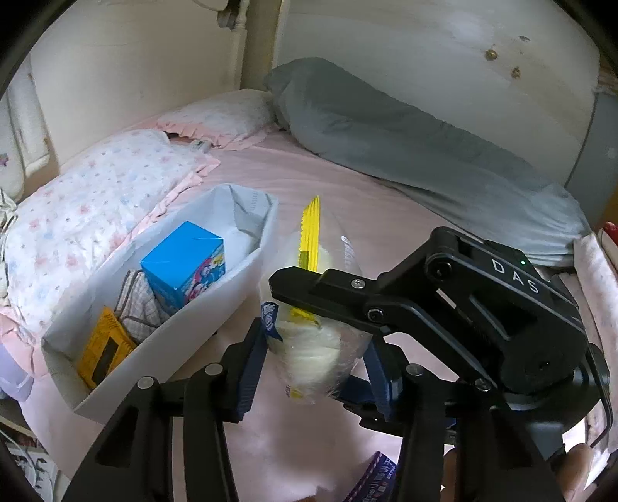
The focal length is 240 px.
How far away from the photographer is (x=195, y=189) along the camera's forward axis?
0.473 metres

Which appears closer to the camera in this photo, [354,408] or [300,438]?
[354,408]

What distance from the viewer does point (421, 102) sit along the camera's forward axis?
78.6 centimetres

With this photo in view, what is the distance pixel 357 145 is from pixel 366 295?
2.102 ft

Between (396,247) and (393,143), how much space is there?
33.4cm

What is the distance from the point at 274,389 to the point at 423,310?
0.716 feet

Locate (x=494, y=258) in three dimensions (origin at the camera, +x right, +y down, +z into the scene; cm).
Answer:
(5.8, -0.2, 6.0)

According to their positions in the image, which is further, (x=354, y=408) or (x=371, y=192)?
(x=371, y=192)

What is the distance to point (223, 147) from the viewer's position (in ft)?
2.121

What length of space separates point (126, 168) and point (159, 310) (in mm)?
387

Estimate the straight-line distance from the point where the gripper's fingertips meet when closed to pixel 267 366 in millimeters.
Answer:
156

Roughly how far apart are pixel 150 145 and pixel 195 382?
1.999ft

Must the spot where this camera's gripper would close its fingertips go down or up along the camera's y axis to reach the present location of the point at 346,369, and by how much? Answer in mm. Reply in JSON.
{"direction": "down", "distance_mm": 20}

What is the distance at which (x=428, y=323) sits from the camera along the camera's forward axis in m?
0.071

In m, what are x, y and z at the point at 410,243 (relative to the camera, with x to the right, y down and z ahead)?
(0.201, -0.042, 0.463)

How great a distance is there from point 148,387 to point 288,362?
0.218ft

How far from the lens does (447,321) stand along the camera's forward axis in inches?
2.97

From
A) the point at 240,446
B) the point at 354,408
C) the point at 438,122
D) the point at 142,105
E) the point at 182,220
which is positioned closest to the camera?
the point at 354,408

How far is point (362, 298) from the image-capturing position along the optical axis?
8.3 cm

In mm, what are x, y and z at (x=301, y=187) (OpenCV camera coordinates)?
(-27, -178, 536)

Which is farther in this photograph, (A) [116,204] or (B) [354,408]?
(A) [116,204]

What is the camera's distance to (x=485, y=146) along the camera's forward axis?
0.597 m

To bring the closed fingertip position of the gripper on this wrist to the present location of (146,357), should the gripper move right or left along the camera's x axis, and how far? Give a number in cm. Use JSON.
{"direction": "left", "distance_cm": 13.9}

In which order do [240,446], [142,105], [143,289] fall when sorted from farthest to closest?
[142,105], [143,289], [240,446]

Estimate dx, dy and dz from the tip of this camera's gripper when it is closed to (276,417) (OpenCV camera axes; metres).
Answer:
(-0.039, 0.128, 0.083)

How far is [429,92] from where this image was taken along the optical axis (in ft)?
2.451

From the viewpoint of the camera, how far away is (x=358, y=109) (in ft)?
2.040
